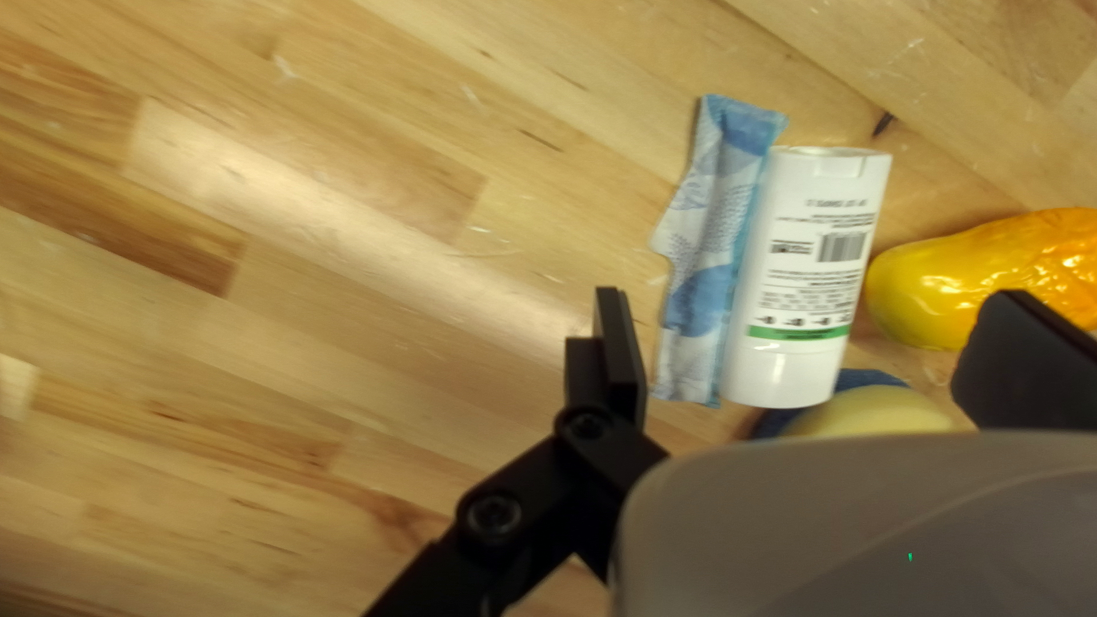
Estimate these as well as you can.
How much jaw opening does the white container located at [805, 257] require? Side to side, the width of the white container located at [805, 257] is about 2.1 in.
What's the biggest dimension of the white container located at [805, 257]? Along its longest axis, the white container located at [805, 257] measures 4.5 in.
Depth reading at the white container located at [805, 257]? The distance between the lens and the white container located at [805, 257] is 9.9 in.
